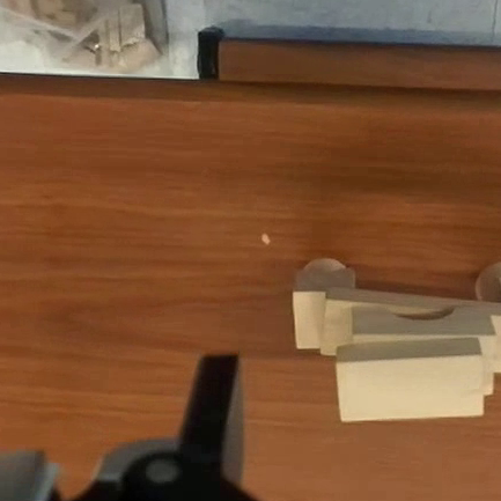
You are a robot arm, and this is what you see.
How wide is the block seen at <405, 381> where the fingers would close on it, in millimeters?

approximately 33 millimeters

